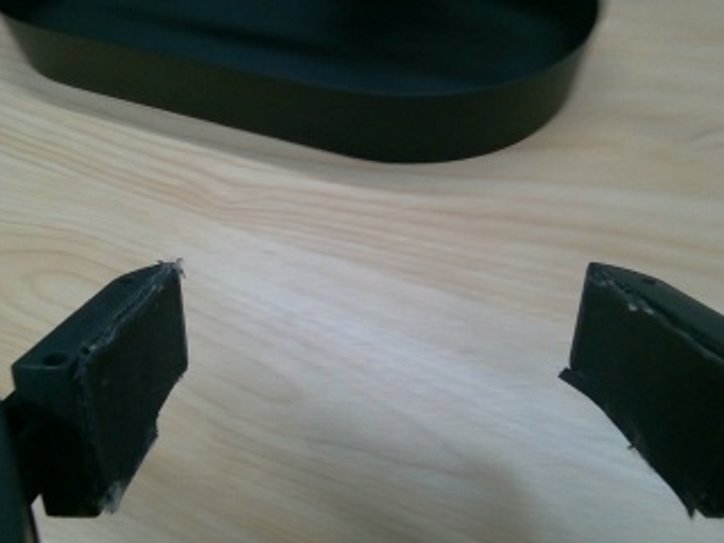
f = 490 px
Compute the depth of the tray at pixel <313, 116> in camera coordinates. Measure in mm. Around 182 mm.
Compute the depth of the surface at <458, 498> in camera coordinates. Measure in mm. Around 118 mm.
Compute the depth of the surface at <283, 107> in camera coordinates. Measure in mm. Around 183 mm.
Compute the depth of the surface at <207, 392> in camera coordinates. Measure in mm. Around 135 mm.
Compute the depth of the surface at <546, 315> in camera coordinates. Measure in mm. Around 148 mm.
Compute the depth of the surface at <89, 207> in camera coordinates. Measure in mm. Around 179 mm.
